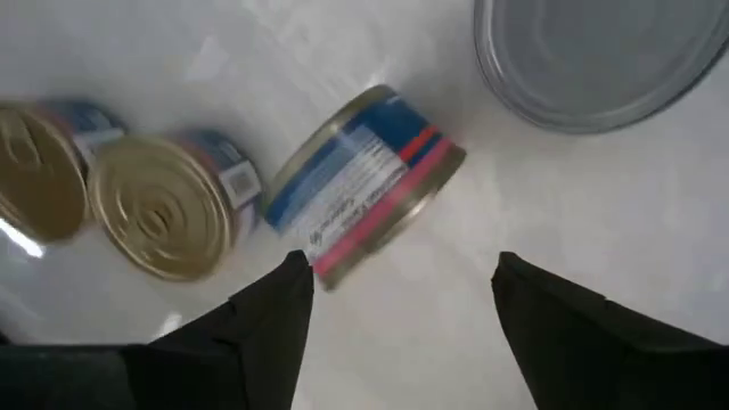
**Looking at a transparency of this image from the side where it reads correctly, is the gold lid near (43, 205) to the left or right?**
left

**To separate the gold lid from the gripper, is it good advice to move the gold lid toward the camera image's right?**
no

